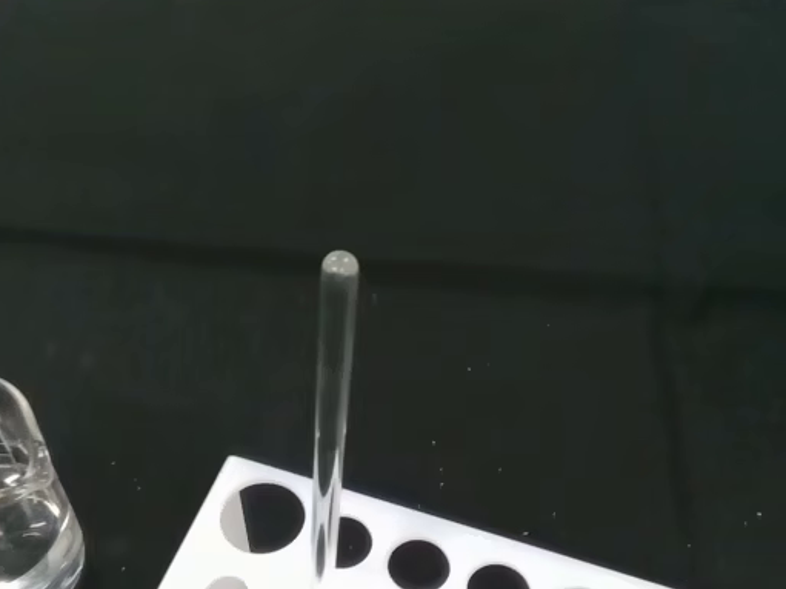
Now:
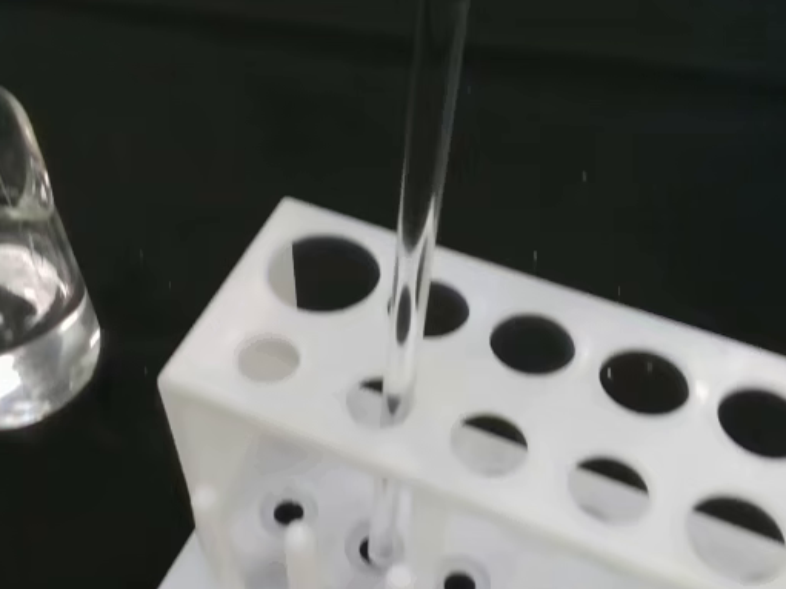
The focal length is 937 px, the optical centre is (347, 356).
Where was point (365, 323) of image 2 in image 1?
[295, 555]
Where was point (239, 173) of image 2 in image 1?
[190, 385]
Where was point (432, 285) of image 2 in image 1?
[342, 524]
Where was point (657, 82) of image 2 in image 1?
[525, 282]
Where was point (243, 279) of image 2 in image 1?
[202, 527]
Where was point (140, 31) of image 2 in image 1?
[99, 259]
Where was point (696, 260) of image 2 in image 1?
[560, 440]
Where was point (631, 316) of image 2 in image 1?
[489, 537]
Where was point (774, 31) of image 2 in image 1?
[618, 229]
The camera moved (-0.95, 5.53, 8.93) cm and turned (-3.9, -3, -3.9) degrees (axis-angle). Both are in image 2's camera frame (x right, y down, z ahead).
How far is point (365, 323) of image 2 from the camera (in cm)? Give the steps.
In image 1: (295, 555)
Lens distortion: small
Corrected for the turn = (295, 555) rotated by (3.9, 3, 3.9) degrees = (333, 487)
Parallax in y = 487 − 323 = 164 px
Pixels from centre = 487 − 356 = 131 px
Depth = (focal length × move down − pixels from centre × move ahead) ÷ parallax = (937 × 5.53 − 131 × 8.93) ÷ 164 = (5181.61 − 1169.83) ÷ 164 = 4011.78 ÷ 164 = 24.5 cm
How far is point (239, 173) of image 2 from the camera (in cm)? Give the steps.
In image 1: (190, 385)
Lens distortion: small
Corrected for the turn = (190, 385) rotated by (3.9, 3, 3.9) degrees = (241, 312)
Parallax in y = 312 − 173 = 139 px
Pixels from centre = 312 − 356 = -44 px
Depth = (focal length × move down − pixels from centre × move ahead) ÷ parallax = (937 × 5.53 − (-44) × 8.93) ÷ 139 = (5181.61 − (-392.92)) ÷ 139 = 5574.53 ÷ 139 = 40.1 cm
